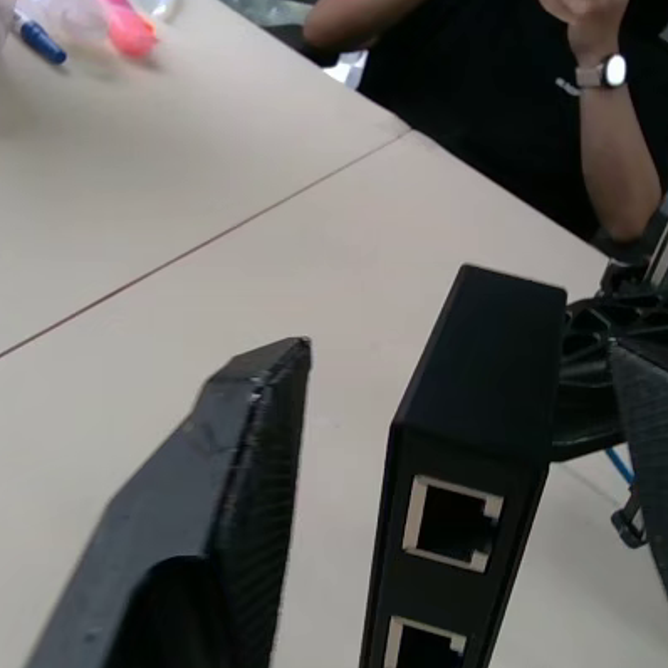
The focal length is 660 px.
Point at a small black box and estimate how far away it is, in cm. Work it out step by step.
Pixel: (474, 475)
Edges: (384, 471), (536, 509)
Apparent span = sqrt((536 - 384)**2 + (509 - 471)**2) = 157 px
Physical span ~ 2.1 cm
Distance from the camera = focal length * physical span / apparent span = 660 * 2.1 / 157 = 8.8 cm
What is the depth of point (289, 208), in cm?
42.7
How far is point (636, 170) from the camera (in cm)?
83.5
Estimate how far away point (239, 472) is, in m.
0.067
